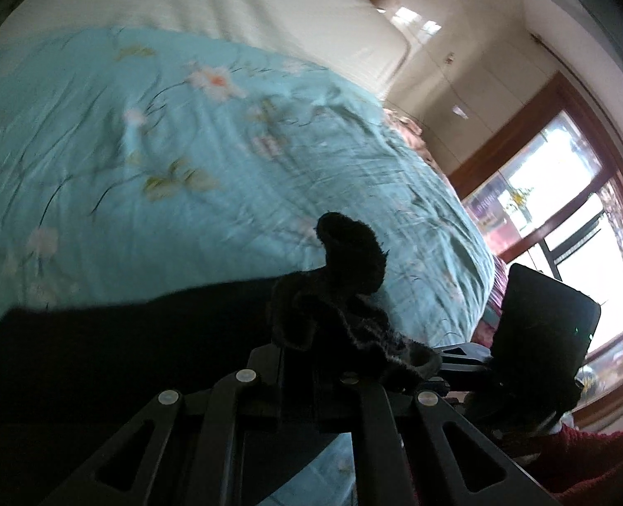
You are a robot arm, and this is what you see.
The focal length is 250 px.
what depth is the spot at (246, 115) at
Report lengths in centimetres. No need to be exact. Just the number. 31
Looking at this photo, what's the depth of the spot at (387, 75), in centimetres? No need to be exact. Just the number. 72
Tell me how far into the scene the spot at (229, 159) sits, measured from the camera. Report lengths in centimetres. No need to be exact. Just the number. 24
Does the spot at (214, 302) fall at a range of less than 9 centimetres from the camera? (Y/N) N
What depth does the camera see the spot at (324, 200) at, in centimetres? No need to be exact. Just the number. 29
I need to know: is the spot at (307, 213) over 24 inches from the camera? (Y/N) N
